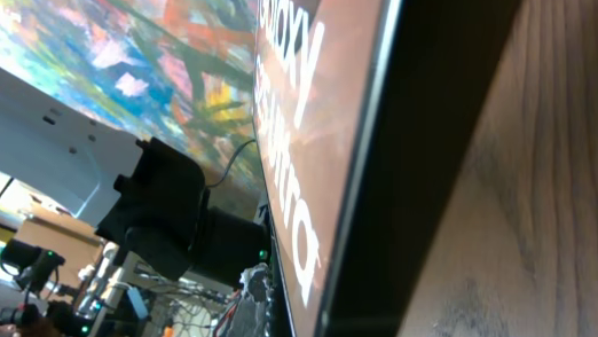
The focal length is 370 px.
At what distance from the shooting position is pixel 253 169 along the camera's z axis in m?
1.468

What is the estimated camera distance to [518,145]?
0.204 m

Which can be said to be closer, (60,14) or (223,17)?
(223,17)

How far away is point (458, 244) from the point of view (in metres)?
0.209

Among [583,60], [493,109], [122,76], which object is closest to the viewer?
[583,60]

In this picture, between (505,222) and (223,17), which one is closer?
(505,222)

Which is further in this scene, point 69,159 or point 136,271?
point 136,271

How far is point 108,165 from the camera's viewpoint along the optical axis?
266 mm

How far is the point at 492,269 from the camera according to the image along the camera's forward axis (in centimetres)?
18.6

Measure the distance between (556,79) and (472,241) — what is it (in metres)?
0.096

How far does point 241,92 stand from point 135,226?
84.7 cm

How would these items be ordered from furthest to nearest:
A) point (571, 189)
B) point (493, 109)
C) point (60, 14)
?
point (60, 14) > point (493, 109) > point (571, 189)

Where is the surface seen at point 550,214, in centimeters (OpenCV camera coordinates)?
(11.3, 2.1, 17.5)

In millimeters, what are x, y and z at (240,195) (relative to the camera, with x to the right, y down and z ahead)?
(-268, 121, 1674)

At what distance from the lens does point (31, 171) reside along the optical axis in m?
0.241

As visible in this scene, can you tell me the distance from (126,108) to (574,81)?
136.4cm

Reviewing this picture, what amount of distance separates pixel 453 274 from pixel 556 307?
0.052m

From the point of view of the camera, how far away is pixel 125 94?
4.024ft

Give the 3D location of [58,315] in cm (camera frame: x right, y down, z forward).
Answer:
(-71.2, 43.8, 106.8)

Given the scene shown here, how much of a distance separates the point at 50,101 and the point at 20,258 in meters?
0.877

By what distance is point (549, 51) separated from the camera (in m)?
0.213

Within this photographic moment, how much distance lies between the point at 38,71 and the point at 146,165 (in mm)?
1280

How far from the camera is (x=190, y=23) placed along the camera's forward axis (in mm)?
887
